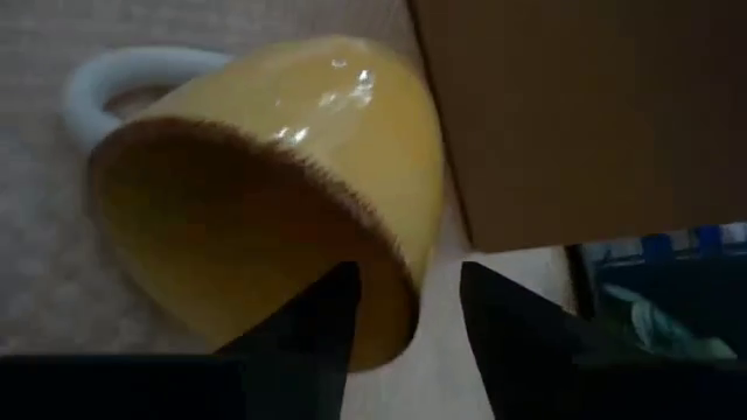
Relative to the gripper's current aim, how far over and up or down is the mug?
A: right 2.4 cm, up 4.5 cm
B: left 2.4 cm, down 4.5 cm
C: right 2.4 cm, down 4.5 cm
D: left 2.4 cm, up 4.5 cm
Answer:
D
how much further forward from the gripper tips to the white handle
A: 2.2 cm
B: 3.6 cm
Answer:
B
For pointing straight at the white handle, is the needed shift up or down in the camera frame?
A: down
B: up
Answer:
B
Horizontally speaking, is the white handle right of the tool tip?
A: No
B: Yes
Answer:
A
